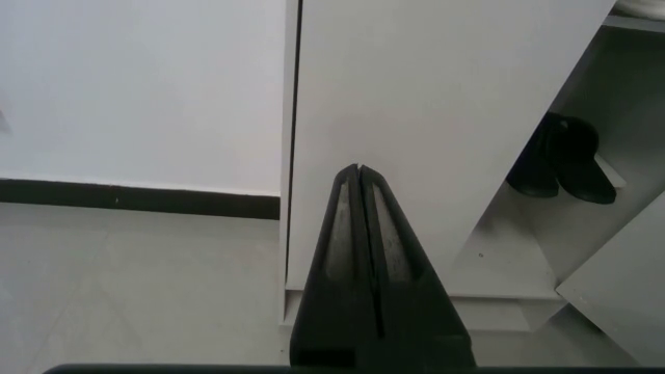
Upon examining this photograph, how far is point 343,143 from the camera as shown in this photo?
1.126ft

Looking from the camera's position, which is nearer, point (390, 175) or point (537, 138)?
point (390, 175)

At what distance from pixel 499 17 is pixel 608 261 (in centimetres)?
46.0

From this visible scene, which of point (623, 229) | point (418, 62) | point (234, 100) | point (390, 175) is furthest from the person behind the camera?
point (234, 100)

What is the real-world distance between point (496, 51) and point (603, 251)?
42.5 centimetres

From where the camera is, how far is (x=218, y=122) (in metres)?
0.660

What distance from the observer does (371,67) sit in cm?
29.0

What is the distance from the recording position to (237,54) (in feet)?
1.882

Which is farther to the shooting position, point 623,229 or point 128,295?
point 128,295

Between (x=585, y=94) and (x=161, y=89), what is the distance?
0.757 m

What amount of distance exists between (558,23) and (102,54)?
0.651 meters

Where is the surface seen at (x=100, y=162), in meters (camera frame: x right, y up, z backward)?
(-0.495, 0.058, -0.724)

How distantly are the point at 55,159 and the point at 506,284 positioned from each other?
941 mm

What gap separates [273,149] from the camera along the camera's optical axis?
2.300ft

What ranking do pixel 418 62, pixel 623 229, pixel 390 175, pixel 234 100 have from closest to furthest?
pixel 418 62, pixel 390 175, pixel 623 229, pixel 234 100

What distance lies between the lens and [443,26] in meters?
0.272

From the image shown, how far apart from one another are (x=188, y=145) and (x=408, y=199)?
493mm

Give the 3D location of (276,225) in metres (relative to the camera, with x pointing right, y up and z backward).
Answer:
(-0.132, -0.087, -0.821)

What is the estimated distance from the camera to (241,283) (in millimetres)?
710

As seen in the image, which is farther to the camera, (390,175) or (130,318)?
(130,318)

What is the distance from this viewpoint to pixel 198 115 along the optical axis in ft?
2.136

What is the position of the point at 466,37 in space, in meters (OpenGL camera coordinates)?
(0.111, 0.126, -0.280)

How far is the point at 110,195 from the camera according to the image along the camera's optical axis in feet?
2.529
